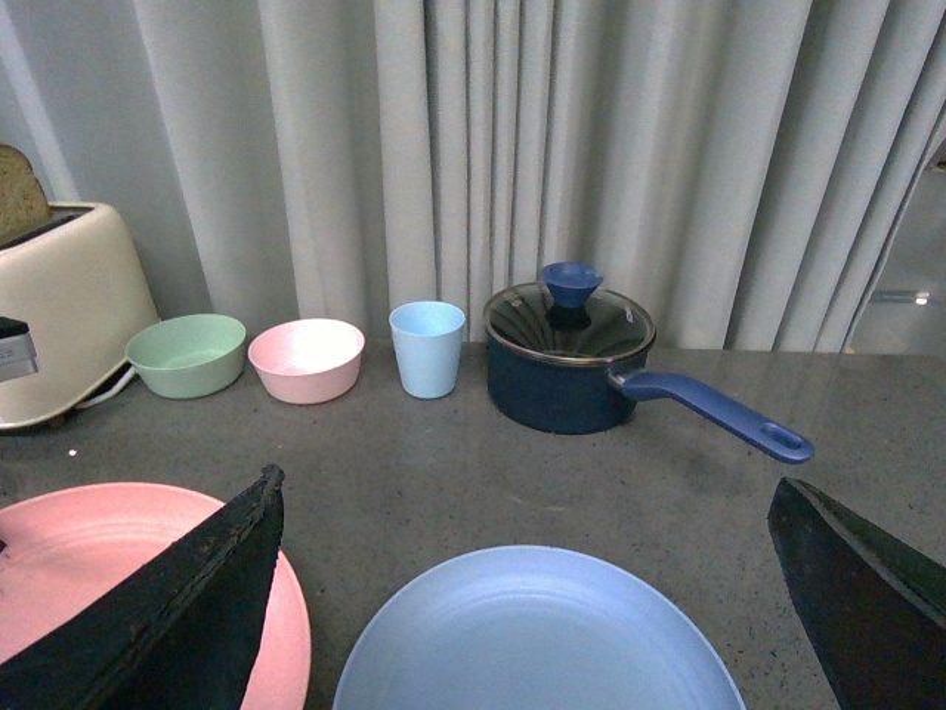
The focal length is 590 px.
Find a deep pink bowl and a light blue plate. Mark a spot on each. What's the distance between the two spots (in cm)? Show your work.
Deep pink bowl: pixel (308, 360), depth: about 65.1 cm
Light blue plate: pixel (541, 635), depth: about 36.9 cm
Difference in the image plane: about 28.5 cm
Depth difference = 65.1 - 36.9 = 28.2 cm
Straight-line distance = sqrt(difference in the image plane^2 + depth difference^2) = sqrt(28.5^2 + 28.2^2) = 40.1 cm
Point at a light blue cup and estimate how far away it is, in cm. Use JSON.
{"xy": [429, 348], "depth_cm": 57.0}
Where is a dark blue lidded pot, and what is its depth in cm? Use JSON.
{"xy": [568, 357], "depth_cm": 51.2}
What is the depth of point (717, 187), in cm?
62.3
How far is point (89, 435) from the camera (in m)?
0.542
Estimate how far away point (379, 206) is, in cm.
64.8
